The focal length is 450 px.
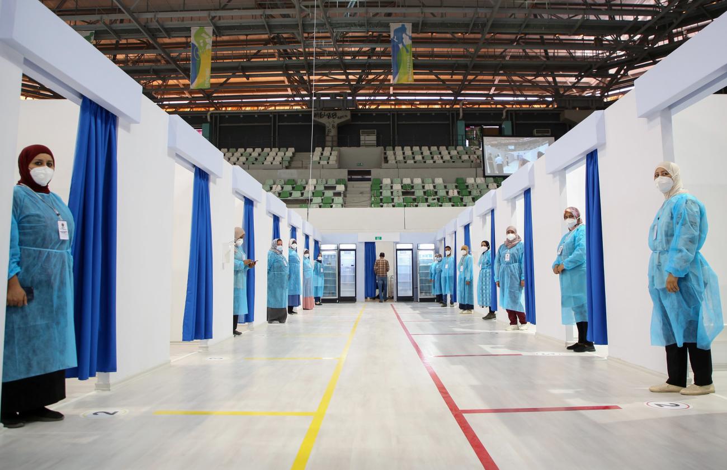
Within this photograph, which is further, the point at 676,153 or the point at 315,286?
the point at 315,286

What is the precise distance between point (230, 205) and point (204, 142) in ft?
3.86

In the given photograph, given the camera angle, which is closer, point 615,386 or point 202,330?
point 615,386

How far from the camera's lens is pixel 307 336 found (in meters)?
5.96

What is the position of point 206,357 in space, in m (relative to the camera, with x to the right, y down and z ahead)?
(-1.52, 1.19, 4.39)

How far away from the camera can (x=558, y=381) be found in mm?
3205

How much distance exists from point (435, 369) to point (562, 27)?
1423 cm

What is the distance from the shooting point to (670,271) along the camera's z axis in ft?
8.87

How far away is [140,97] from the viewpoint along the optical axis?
353 cm

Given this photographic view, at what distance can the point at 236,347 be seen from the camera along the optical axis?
197 inches

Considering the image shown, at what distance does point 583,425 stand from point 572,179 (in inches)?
201

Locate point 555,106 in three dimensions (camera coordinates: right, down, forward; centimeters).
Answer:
(957, -643, 2264)

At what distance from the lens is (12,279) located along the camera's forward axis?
2.15 metres

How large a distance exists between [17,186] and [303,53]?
48.1 feet

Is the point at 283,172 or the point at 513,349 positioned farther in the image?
the point at 283,172

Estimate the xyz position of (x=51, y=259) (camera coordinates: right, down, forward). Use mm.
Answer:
(-1617, 125, 2350)

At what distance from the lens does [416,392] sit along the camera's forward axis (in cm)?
294

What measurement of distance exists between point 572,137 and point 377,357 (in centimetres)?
295

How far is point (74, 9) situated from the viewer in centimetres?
1327

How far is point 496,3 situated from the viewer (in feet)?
41.5

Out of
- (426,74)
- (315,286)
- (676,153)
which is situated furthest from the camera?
(426,74)

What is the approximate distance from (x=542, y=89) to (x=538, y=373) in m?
20.7

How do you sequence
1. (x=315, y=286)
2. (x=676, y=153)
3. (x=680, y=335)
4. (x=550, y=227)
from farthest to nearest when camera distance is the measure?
1. (x=315, y=286)
2. (x=550, y=227)
3. (x=676, y=153)
4. (x=680, y=335)
